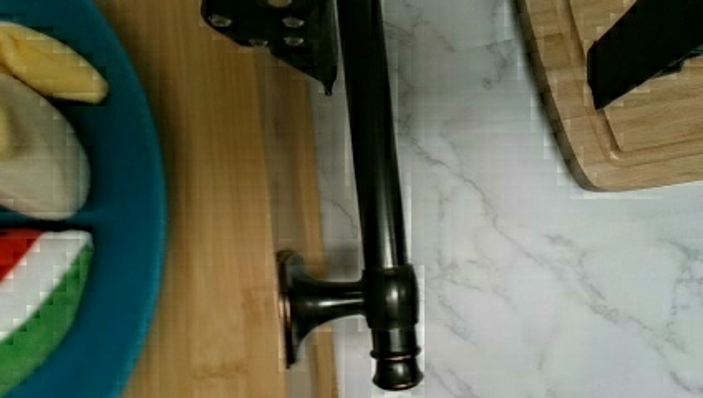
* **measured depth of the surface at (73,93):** 0.19 meters
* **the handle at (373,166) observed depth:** 0.24 meters
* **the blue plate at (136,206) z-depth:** 0.19 meters
